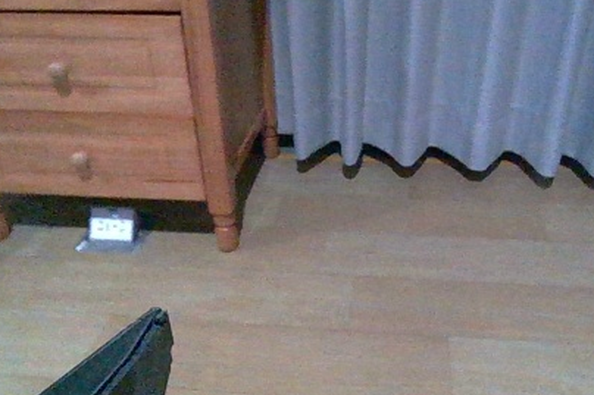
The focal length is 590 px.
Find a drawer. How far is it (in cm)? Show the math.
Location: (84, 62)
Edge pixels: (55, 110), (57, 14)
Apparent size = √((57 - 55)² + (110 - 14)²) = 96 px
Actual size ≈ 14.2 cm
Depth = focal length · actual size / apparent size = 590 · 14.2 / 96 = 87.3 cm
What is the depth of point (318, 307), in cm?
90.3
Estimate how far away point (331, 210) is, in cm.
113.6
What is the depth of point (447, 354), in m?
0.821
